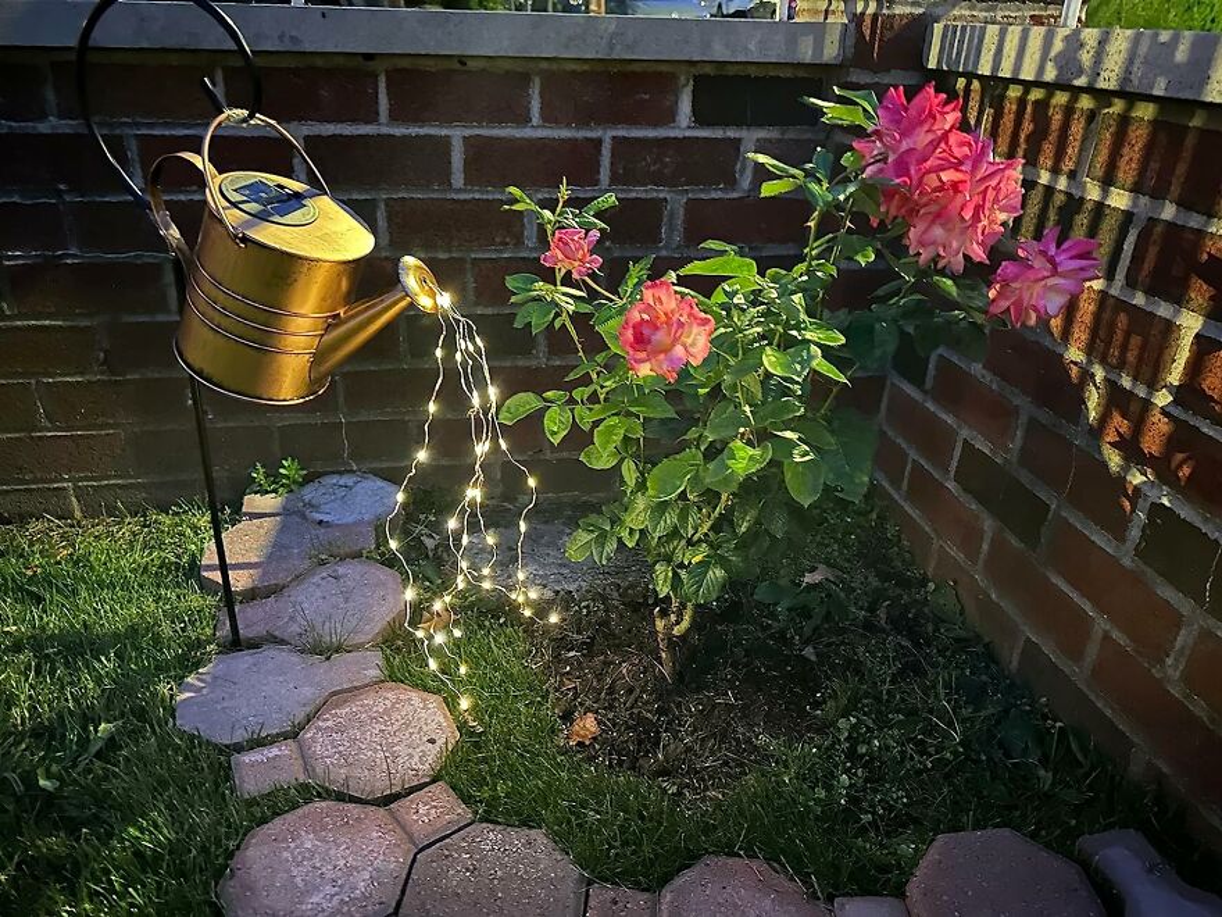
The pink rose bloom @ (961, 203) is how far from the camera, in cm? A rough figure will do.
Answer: 124 cm
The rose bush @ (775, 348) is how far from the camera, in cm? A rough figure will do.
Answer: 136 cm
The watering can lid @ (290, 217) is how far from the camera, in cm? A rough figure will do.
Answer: 132 cm
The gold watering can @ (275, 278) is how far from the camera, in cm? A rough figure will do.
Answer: 129 cm
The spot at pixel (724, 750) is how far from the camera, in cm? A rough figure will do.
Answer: 148 cm
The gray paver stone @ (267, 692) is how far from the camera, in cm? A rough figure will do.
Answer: 154 cm
